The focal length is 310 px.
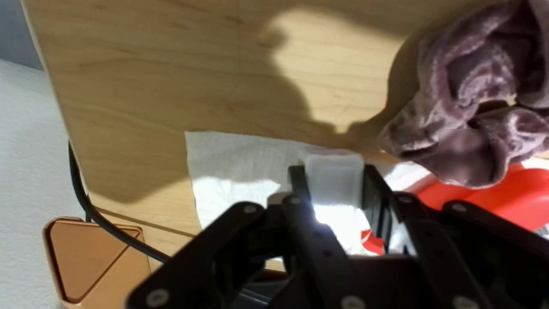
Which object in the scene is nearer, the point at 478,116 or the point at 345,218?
the point at 478,116

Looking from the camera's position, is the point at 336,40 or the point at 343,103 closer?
the point at 336,40

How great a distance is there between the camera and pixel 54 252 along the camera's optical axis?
22.9 cm

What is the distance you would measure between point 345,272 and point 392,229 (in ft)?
0.173

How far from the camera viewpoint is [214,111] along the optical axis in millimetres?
155

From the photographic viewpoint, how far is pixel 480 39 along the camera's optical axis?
10.7 cm

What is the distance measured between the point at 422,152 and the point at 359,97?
38mm

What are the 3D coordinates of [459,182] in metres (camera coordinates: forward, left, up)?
(0.149, -0.086, -0.013)

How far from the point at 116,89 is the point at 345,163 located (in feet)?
0.380

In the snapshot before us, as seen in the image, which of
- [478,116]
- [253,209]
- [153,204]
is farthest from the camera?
[153,204]

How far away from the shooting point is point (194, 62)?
13.3 cm

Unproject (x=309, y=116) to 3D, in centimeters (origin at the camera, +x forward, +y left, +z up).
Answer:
(15.6, -1.6, 1.9)

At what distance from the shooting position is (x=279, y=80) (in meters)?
0.140

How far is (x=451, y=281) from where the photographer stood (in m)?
0.076

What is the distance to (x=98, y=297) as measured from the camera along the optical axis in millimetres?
230

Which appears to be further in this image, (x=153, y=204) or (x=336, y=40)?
(x=153, y=204)

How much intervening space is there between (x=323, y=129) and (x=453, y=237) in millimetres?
76

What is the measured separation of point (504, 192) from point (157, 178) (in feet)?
0.644

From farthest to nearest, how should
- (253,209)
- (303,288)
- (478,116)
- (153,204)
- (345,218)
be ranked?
(153,204), (345,218), (478,116), (253,209), (303,288)

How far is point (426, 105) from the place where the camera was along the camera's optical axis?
0.124m

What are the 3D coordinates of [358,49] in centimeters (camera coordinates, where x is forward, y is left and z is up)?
(12.8, -3.3, 4.3)

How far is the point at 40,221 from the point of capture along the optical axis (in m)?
0.702

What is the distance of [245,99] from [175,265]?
0.084m
